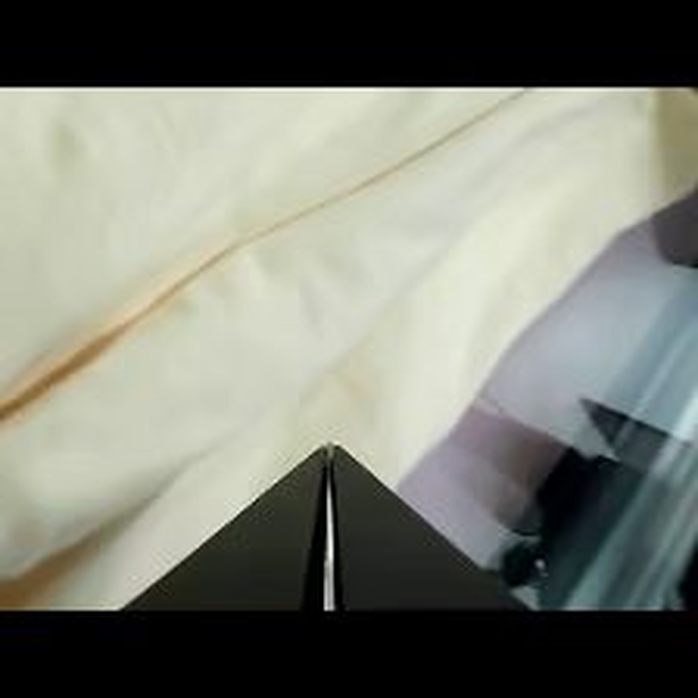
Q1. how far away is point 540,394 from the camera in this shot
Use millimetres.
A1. Estimated at 367 millimetres.

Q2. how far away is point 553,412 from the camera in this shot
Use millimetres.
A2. Estimated at 382 millimetres.

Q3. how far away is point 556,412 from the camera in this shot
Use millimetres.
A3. Estimated at 385 millimetres.

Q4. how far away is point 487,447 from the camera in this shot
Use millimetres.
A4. Estimated at 343 millimetres.

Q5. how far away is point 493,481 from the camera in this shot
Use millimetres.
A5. Estimated at 356 millimetres.

